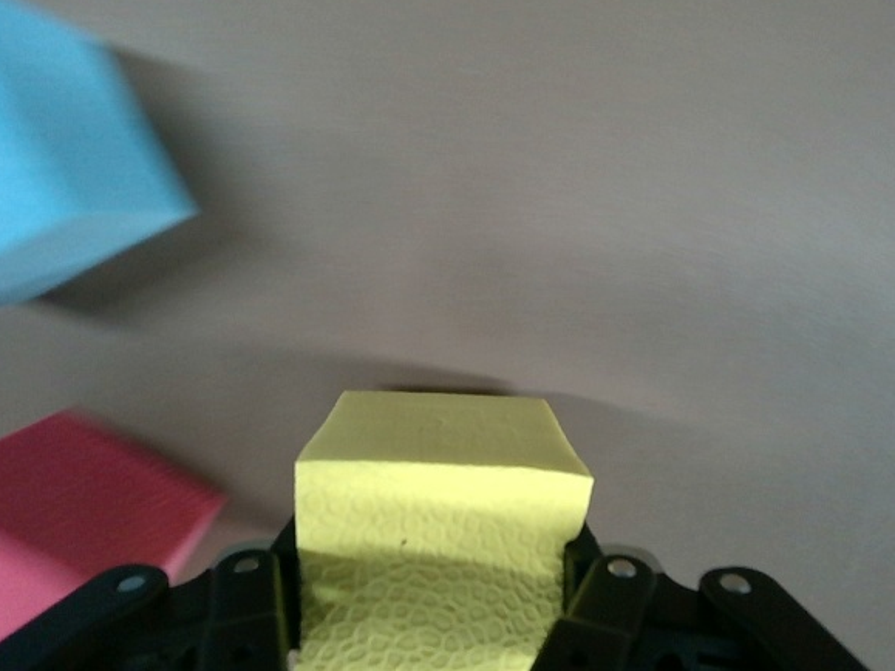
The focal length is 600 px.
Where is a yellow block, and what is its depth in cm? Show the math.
Location: (441, 504)
Opposite edges: (297, 531), (577, 531)
Apparent size = 577 - 297 = 280 px
Actual size: about 5.7 cm
Distance = focal length * actual size / apparent size = 600 * 5.7 / 280 = 12.2 cm
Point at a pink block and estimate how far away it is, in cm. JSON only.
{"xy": [78, 501], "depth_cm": 16.1}
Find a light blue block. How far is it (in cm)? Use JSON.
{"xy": [78, 177], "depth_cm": 13.2}
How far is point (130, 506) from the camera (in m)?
0.171
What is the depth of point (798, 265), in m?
0.196
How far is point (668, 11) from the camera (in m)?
0.183
